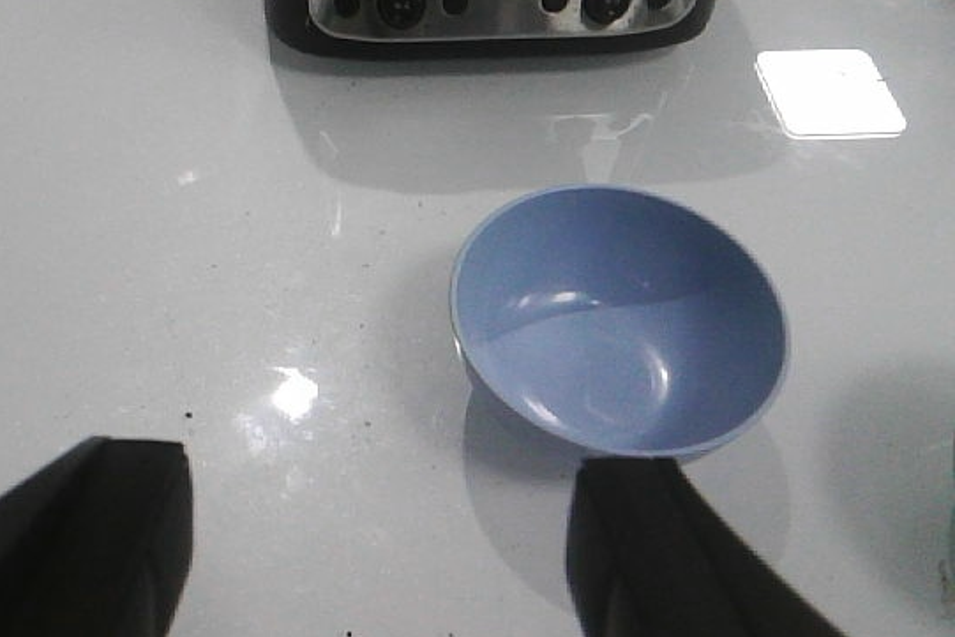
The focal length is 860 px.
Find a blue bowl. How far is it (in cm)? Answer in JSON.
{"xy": [620, 325], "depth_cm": 40.4}
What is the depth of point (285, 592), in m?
0.331
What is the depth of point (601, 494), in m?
0.102
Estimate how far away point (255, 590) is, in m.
0.332
